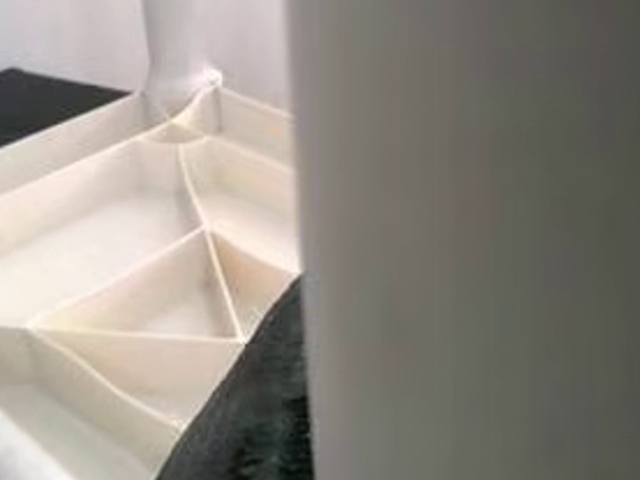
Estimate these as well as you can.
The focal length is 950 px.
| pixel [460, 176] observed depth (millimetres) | 55 |
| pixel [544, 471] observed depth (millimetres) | 57 |
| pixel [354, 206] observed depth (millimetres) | 62 |
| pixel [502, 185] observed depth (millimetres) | 53 |
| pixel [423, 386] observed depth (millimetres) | 62 |
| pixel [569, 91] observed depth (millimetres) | 49 |
